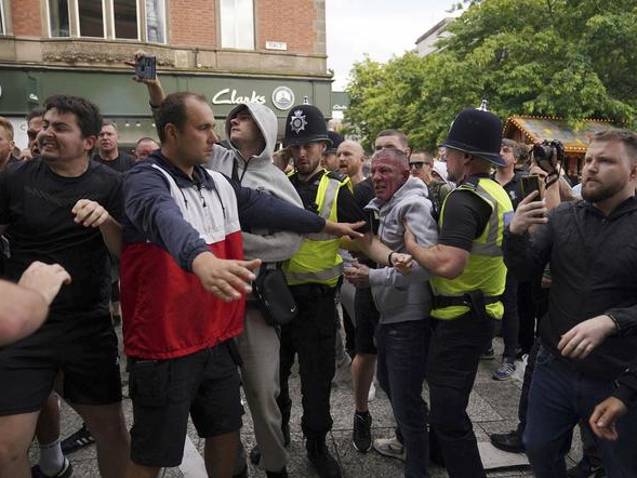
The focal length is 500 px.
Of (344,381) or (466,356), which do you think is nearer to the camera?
(466,356)

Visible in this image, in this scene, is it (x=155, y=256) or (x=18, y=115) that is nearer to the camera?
(x=155, y=256)

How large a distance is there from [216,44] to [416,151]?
12.1 meters

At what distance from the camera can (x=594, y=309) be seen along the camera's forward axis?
86.8 inches

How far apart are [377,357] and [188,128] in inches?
75.4

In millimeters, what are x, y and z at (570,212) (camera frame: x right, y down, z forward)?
(1245, -131, 2437)

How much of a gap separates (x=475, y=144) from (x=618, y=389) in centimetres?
135

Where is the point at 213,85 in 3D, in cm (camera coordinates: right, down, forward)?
(-328, -479, 1572)

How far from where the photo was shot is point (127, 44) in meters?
14.6

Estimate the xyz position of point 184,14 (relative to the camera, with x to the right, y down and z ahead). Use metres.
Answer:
(-4.07, -6.82, 15.26)

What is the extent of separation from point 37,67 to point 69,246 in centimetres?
1412

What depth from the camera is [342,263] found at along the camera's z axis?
11.0ft

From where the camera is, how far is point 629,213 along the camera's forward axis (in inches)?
87.1

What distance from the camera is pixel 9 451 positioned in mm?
2249

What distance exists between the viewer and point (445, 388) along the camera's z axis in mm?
2560

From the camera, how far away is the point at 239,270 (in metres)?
1.64

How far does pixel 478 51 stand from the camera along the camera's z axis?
18.1m

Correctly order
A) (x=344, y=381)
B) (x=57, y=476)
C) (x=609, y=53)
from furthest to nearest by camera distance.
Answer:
1. (x=609, y=53)
2. (x=344, y=381)
3. (x=57, y=476)

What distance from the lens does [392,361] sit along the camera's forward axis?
9.30ft

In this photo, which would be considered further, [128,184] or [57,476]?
[57,476]

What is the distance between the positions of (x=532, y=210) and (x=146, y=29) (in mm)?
15302

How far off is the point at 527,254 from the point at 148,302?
182cm

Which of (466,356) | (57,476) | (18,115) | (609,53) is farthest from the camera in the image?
(609,53)
